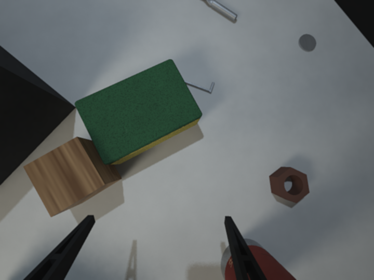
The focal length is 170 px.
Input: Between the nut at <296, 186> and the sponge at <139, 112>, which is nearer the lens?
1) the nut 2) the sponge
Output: 2)
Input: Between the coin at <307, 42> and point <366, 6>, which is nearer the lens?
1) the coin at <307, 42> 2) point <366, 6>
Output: 1)
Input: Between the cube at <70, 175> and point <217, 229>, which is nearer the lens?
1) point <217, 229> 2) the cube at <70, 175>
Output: 2)
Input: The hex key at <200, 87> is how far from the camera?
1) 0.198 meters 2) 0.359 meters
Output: 1)
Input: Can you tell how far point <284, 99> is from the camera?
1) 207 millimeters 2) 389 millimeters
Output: 1)
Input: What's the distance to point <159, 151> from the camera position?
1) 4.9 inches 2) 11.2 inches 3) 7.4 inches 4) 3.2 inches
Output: 3)
